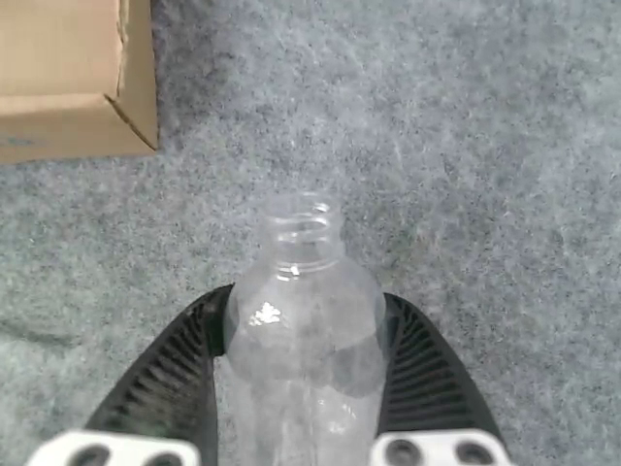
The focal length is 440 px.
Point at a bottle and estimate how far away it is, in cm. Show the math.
Pixel: (307, 345)
Edge pixels: (224, 329), (385, 329)
Size in the image = 385 - 224 = 161 px
Real size ≈ 4.6 cm
Depth = focal length × real size / size in the image = 440 × 4.6 / 161 = 12.6 cm
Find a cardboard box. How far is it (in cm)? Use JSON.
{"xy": [79, 77], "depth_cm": 18.7}
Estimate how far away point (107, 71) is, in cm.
18.8
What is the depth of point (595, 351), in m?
0.199
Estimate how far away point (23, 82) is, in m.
0.184
